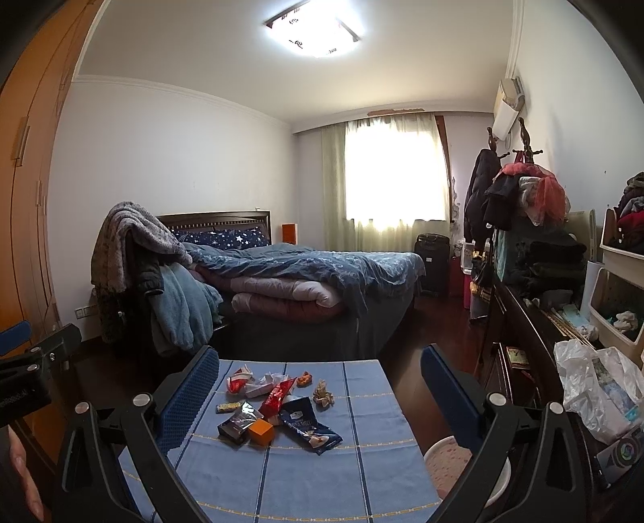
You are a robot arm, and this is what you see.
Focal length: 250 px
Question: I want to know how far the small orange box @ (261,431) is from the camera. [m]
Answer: Approx. 0.378 metres

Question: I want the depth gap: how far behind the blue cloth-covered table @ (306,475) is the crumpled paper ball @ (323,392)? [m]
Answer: Approx. 0.194 metres

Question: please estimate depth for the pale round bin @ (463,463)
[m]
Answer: Approx. 0.417 metres

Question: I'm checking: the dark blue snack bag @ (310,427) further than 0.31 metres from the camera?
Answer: Yes

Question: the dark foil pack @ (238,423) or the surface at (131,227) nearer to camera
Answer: The dark foil pack @ (238,423)

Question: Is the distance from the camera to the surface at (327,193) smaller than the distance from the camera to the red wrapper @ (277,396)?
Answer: No

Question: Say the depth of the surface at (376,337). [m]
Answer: Approx. 1.269 metres

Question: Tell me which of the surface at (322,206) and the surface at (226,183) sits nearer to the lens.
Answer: The surface at (226,183)

